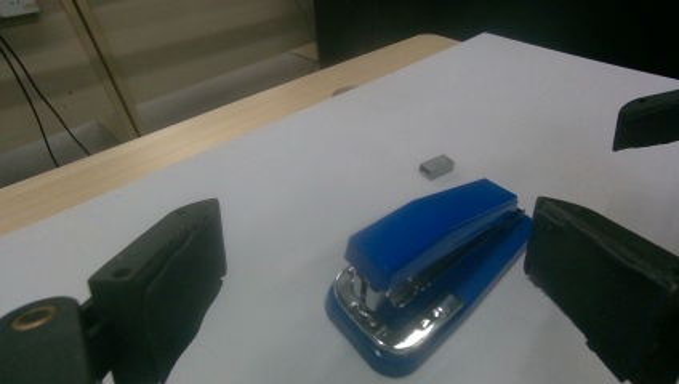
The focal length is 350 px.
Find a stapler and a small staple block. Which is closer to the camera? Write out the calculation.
Stapler: at (429, 256), depth ≈ 14.9 cm
Small staple block: at (439, 165), depth ≈ 26.3 cm
Comparison: 14.9 < 26.3
Closer: stapler
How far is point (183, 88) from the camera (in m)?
1.370
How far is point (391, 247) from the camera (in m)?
0.140
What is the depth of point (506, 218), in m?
0.200
